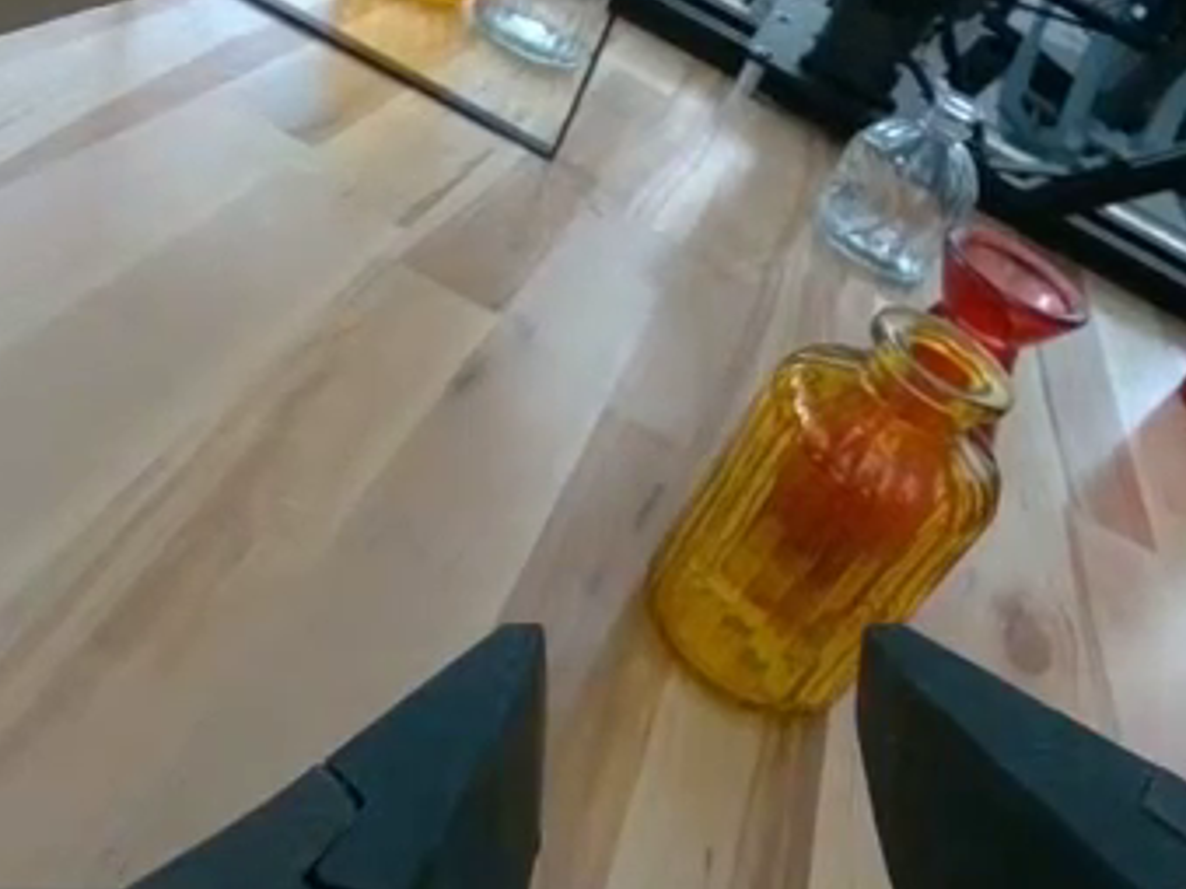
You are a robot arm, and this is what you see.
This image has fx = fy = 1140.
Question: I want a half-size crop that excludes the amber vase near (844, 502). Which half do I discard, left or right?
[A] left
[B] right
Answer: [B] right

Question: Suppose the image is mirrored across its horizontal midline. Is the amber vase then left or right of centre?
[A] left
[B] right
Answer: [B] right

